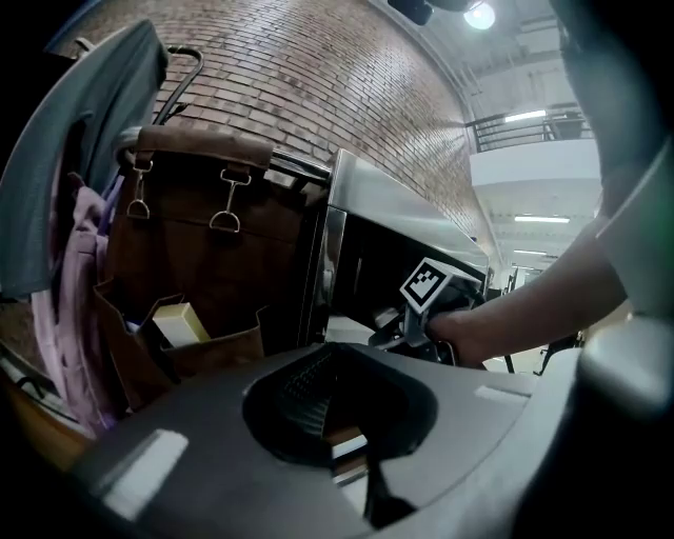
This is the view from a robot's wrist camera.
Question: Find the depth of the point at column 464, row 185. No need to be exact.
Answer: It's roughly 165 centimetres from the lens.

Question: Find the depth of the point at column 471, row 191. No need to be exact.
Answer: It's roughly 183 centimetres from the lens.

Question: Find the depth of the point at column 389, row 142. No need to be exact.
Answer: It's roughly 85 centimetres from the lens.

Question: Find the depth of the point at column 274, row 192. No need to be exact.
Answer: It's roughly 17 centimetres from the lens.

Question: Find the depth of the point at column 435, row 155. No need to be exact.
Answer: It's roughly 118 centimetres from the lens.

